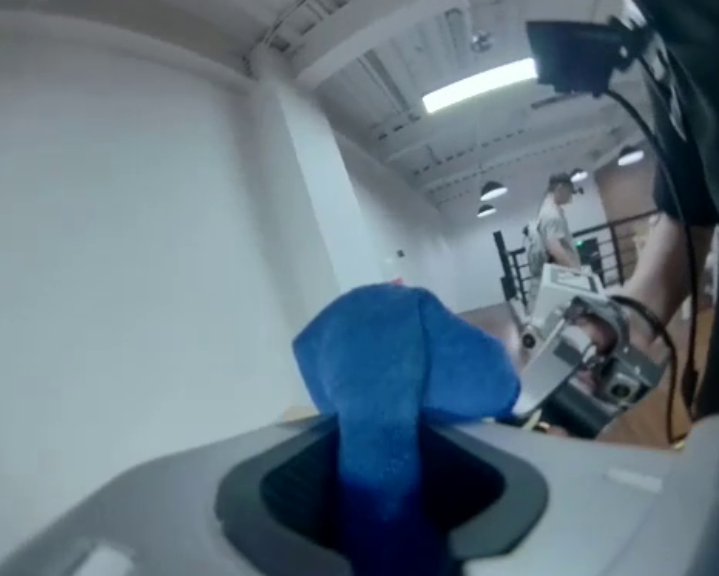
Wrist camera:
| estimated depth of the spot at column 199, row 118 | 32.8 in |
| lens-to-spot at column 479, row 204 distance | 140.3 in |
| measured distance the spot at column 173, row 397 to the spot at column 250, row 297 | 18.7 in |
